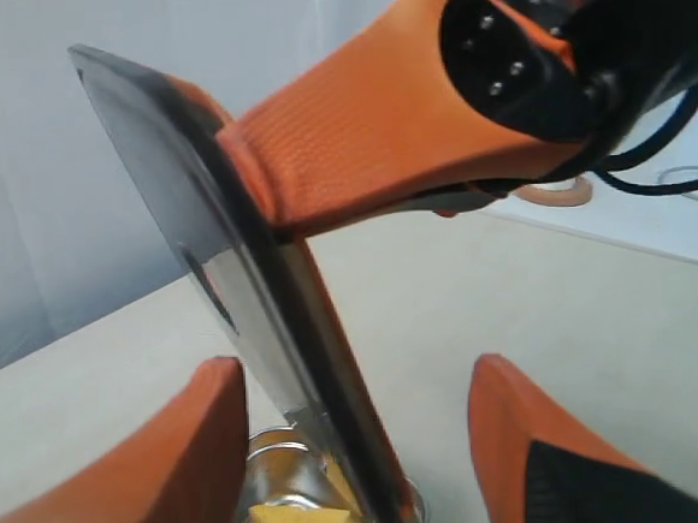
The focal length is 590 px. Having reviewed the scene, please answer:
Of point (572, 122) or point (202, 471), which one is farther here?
point (572, 122)

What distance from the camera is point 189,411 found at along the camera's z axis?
93 mm

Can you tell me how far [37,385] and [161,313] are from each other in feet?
0.528

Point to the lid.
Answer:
[240,308]

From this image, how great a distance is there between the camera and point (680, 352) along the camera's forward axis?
64.9 centimetres

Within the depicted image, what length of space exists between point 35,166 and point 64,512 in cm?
68.3

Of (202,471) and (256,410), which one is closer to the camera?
(202,471)

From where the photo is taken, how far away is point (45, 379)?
62.8 centimetres

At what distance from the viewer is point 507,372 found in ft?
0.349

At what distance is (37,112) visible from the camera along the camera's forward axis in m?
0.643

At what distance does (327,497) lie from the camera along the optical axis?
46.1cm

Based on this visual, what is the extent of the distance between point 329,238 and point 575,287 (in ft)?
1.204

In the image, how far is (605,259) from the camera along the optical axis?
85.4 cm

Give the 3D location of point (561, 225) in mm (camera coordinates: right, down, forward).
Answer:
(339, -58, 947)

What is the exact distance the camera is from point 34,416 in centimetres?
57.7

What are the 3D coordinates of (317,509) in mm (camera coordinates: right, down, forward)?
(-23, 177, 433)

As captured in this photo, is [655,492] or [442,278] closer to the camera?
[655,492]

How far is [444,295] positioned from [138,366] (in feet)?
1.234
